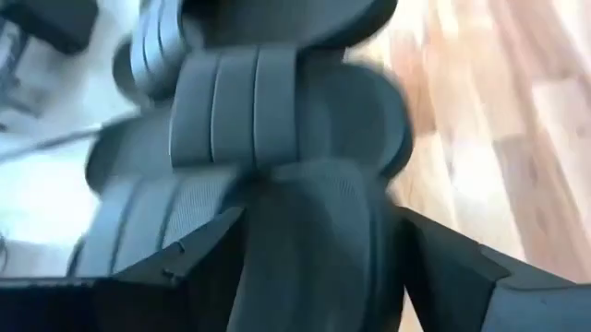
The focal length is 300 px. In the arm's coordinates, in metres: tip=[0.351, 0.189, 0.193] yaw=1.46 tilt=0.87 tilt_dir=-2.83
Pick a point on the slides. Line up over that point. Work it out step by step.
Slides: pixel (276, 120)
Spot straight below the gripper: (405, 270)
Offset right in the picture ~ -0.028 m
Offset up in the picture ~ 0.057 m
Picture right, in the arm's axes = (cos(yaw), sin(yaw)) = (cos(1.46), sin(1.46)) = (0.111, 0.994)
Picture up, in the arm's axes = (-sin(yaw), cos(yaw)) = (-0.994, 0.111)
Move = offset right * picture right + offset up * picture up = -0.028 * (0.111, 0.994) + 0.057 * (-0.994, 0.111) = (-0.060, -0.022) m
Target = tip + move = (0.351, 0.189) + (-0.060, -0.022) = (0.291, 0.167) m
Distance to move = sqrt((-0.060)**2 + (-0.022)**2) = 0.064 m
Lined up to begin with (within 0.02 m)? 0.064 >= 0.02, so no
